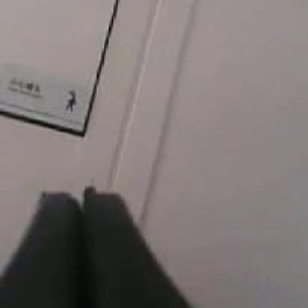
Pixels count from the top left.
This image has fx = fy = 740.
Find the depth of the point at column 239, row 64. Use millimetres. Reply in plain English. The estimated depth of the point at column 239, row 64 from the camera is 1105 millimetres.
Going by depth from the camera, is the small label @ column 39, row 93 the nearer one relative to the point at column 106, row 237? no
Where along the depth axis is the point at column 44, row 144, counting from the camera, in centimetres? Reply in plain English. The point at column 44, row 144 sits 103.7 centimetres from the camera.
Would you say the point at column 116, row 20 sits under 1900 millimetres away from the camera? yes
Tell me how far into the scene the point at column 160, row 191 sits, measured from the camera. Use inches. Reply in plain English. Measured from the camera, the point at column 160, row 191 is 42.6 inches away.
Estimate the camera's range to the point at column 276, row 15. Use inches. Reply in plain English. The distance from the camera to the point at column 276, row 15 is 44.0 inches.
